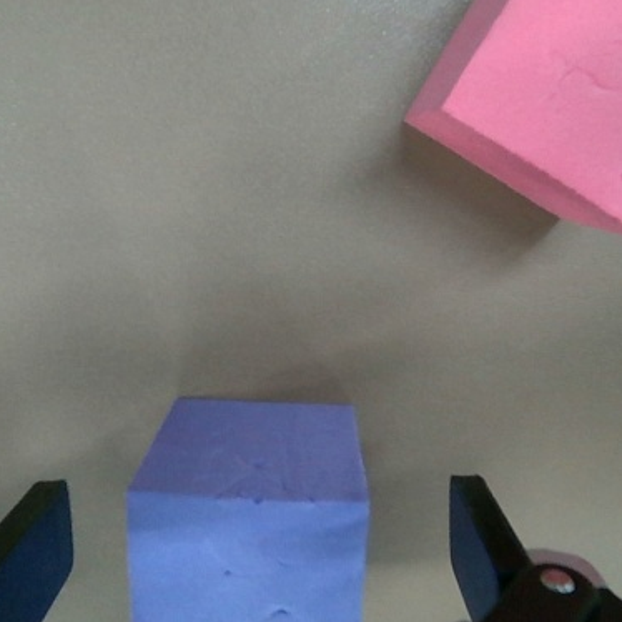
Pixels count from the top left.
Prompt: A scan reads the image's pixels row by row starting from the top. Which does it reach first, the purple block @ (250, 501) or the red-pink block @ (619, 40)?
Response: the red-pink block

Prompt: If I tell a helper to swap the red-pink block @ (619, 40) with the purple block @ (250, 501), in which direction would they carry the red-pink block @ (619, 40) across the image, right or left?
Response: left

Prompt: If a cover slid in from the right edge of the image, would the purple block @ (250, 501) be hidden before or after the red-pink block @ (619, 40)?
Response: after

